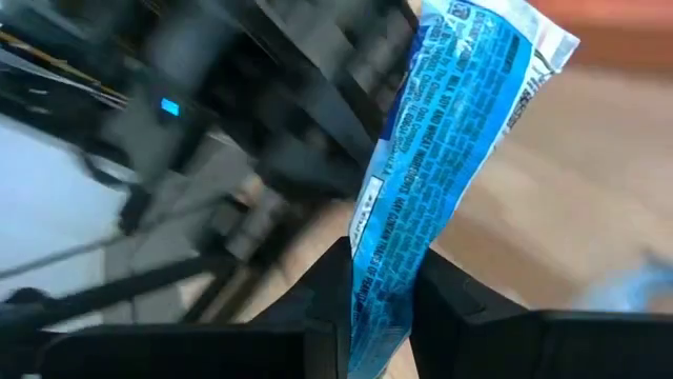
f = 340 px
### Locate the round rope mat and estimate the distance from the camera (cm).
No round rope mat in this image

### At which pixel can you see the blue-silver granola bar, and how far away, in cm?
(442,158), 8.0 centimeters

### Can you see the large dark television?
No

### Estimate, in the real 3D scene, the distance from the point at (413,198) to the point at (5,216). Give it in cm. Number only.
240.1

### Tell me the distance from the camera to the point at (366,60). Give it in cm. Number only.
18.8

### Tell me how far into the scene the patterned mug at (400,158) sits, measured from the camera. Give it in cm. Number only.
Not in view

